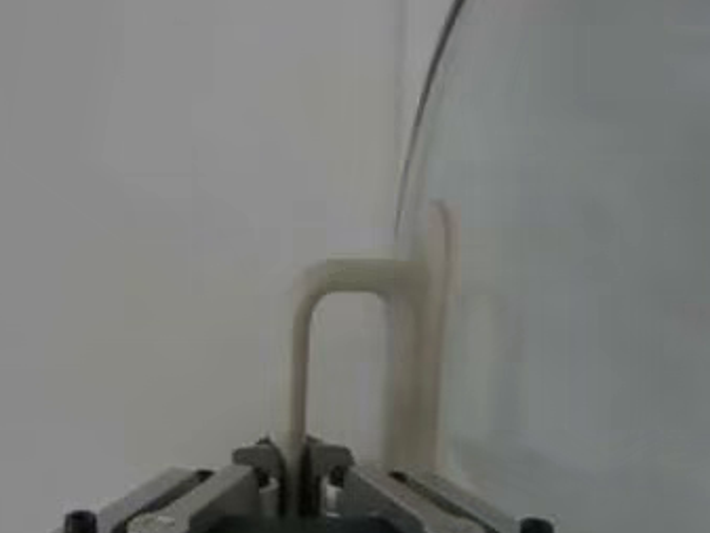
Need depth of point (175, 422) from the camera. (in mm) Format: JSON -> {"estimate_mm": 448}
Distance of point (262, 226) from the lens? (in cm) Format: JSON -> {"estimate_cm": 43.8}
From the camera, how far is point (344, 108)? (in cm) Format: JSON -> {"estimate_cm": 43.6}
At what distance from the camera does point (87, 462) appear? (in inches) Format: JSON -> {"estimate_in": 17.4}
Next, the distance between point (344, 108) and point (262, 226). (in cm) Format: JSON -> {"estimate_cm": 8.9}
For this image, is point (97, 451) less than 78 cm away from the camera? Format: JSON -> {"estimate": true}
